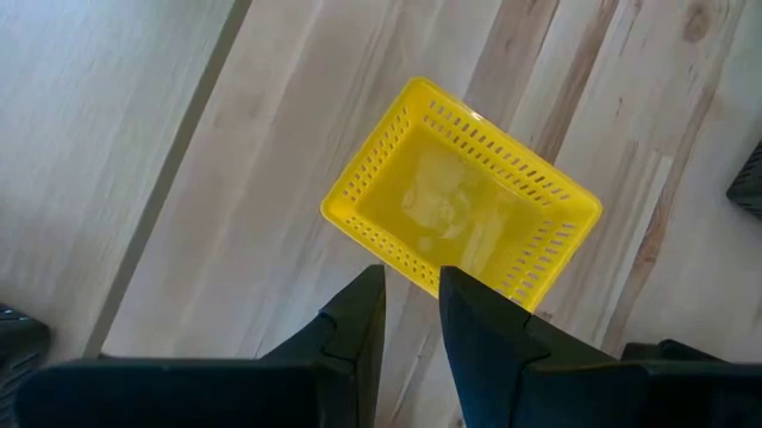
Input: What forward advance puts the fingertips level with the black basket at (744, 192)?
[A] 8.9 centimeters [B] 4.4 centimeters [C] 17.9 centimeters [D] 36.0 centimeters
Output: [C] 17.9 centimeters
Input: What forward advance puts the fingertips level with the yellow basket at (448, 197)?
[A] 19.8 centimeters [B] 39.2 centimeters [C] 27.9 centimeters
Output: [A] 19.8 centimeters
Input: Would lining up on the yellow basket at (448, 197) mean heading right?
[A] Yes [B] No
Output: [A] Yes
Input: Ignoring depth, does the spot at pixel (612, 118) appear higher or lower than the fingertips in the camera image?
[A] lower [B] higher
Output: [B] higher
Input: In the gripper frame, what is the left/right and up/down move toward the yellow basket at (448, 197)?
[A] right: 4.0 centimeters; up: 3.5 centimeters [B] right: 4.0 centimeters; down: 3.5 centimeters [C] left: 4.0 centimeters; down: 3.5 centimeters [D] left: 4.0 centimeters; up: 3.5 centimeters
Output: [B] right: 4.0 centimeters; down: 3.5 centimeters
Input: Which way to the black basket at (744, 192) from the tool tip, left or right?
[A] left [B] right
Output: [B] right
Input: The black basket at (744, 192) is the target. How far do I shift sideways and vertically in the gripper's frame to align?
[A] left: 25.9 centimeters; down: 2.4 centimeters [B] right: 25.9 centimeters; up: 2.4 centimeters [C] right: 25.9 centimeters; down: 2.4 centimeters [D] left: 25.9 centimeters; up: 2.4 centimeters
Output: [C] right: 25.9 centimeters; down: 2.4 centimeters
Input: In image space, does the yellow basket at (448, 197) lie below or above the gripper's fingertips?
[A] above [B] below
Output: [A] above
